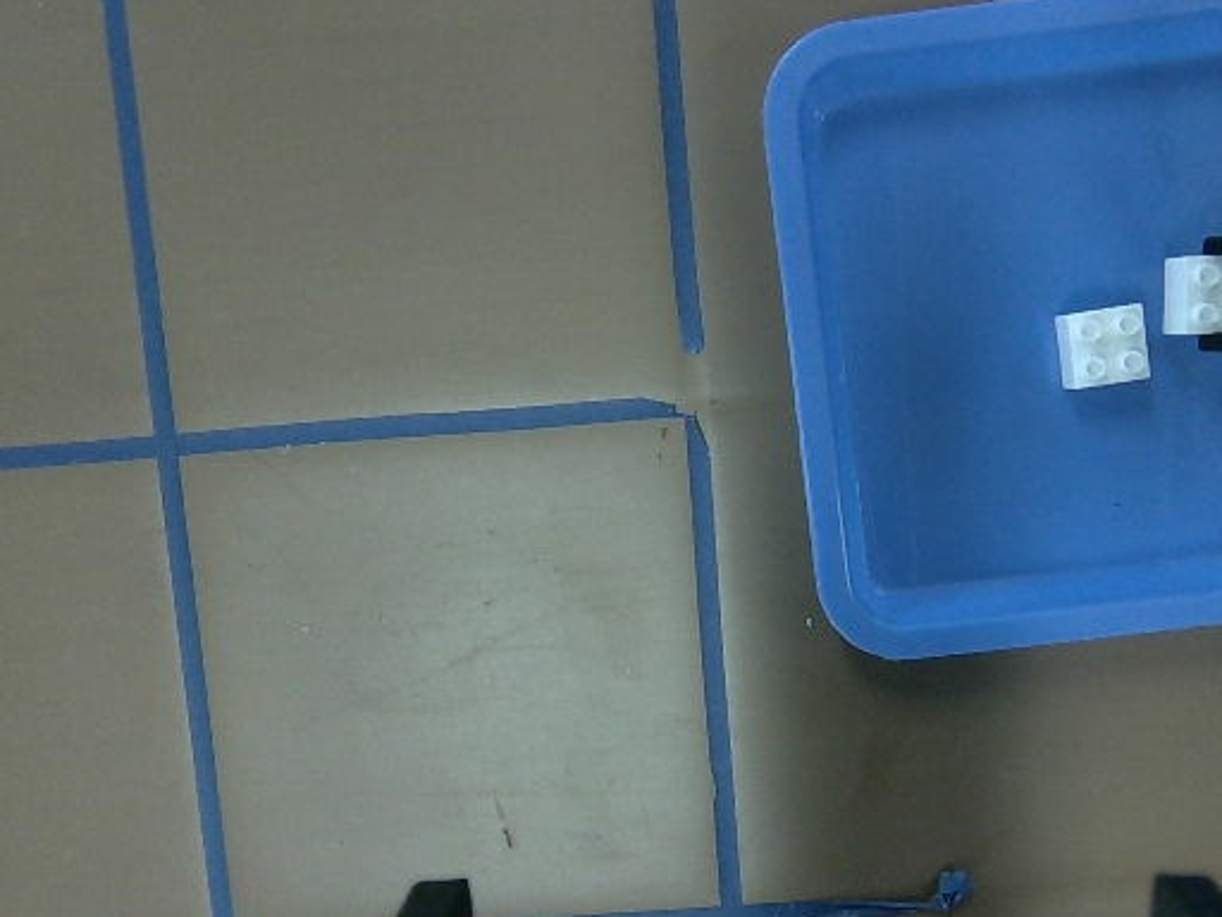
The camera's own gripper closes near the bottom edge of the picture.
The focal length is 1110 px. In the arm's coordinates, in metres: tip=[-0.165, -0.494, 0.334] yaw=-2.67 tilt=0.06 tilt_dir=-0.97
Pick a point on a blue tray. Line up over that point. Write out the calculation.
Blue tray: at (989, 170)
Going straight down, the gripper lands at: (771, 575)
Offset right in the picture ≈ 0.097 m
Offset up in the picture ≈ 0.177 m
Picture right, in the arm's axes = (cos(yaw), sin(yaw)) = (cos(-2.67), sin(-2.67)) = (-0.891, -0.454)
Picture up, in the arm's axes = (-sin(yaw), cos(yaw)) = (0.454, -0.891)
Move = offset right * picture right + offset up * picture up = 0.097 * (-0.891, -0.454) + 0.177 * (0.454, -0.891) = (-0.006, -0.202) m
Target = tip + move = (-0.165, -0.494) + (-0.006, -0.202) = (-0.171, -0.696) m
Length of the move = sqrt((-0.006)^2 + (-0.202)^2) = 0.202 m
Lined up before the move (within 0.02 m)? 0.202 >= 0.02, so no
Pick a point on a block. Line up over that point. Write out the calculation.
Block: at (1103, 349)
Going straight down, the gripper lands at: (771, 575)
Offset right in the picture ≈ 0.142 m
Offset up in the picture ≈ 0.097 m
Picture right, in the arm's axes = (cos(yaw), sin(yaw)) = (cos(-2.67), sin(-2.67)) = (-0.891, -0.454)
Picture up, in the arm's axes = (-sin(yaw), cos(yaw)) = (0.454, -0.891)
Move = offset right * picture right + offset up * picture up = 0.142 * (-0.891, -0.454) + 0.097 * (0.454, -0.891) = (-0.082, -0.151) m
Target = tip + move = (-0.165, -0.494) + (-0.082, -0.151) = (-0.247, -0.645) m
Length of the move = sqrt((-0.082)^2 + (-0.151)^2) = 0.172 m
Lined up before the move (within 0.02 m)? 0.172 >= 0.02, so no
